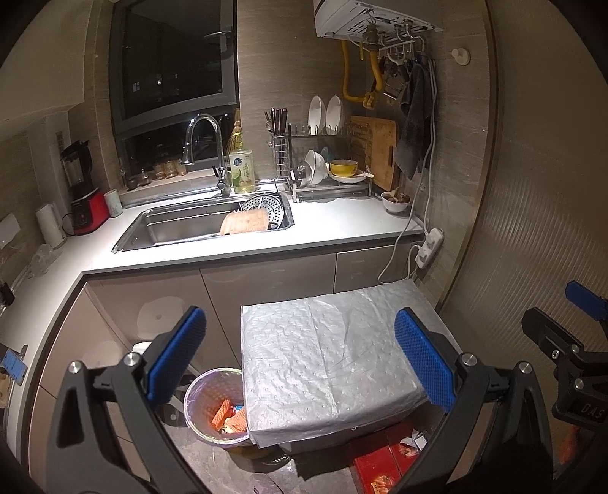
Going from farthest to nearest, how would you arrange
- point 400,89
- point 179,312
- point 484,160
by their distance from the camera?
point 179,312 > point 400,89 > point 484,160

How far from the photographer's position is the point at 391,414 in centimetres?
43.0

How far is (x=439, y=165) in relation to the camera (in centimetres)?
62.8

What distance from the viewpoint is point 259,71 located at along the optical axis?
0.853 meters

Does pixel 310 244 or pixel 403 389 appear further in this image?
pixel 310 244

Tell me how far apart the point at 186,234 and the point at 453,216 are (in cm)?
117.5

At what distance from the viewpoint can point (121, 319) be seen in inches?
29.79

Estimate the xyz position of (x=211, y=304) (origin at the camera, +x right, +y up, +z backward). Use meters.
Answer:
(-0.320, -0.206, -0.788)

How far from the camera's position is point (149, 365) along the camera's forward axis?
0.065 m

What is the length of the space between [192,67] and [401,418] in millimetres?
1921

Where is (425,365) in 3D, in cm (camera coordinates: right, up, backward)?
(5.4, -5.0, -8.1)

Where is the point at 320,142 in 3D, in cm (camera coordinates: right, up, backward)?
(9.7, 50.6, -104.4)

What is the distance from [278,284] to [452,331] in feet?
2.017

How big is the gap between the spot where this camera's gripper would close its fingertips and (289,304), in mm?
591

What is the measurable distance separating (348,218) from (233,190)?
23.48 inches

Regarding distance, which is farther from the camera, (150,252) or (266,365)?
(150,252)

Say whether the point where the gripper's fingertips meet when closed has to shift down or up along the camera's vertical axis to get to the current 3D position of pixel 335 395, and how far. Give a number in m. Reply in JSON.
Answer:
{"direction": "down", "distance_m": 0.300}

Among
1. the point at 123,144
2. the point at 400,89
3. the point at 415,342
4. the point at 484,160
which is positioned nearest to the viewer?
the point at 415,342

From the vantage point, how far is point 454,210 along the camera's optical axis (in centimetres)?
60.7

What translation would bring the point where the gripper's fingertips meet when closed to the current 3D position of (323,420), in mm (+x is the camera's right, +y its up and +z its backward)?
(52, -338, -270)

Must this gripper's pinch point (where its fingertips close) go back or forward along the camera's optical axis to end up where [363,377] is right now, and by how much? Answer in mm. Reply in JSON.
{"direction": "forward", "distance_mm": 353}

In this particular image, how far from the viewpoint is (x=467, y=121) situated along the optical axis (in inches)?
17.98

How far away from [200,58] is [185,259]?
3.422 ft

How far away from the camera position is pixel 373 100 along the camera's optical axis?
2.462ft

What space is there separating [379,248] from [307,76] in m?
0.861

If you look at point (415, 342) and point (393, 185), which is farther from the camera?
point (393, 185)

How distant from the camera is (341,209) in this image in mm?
898
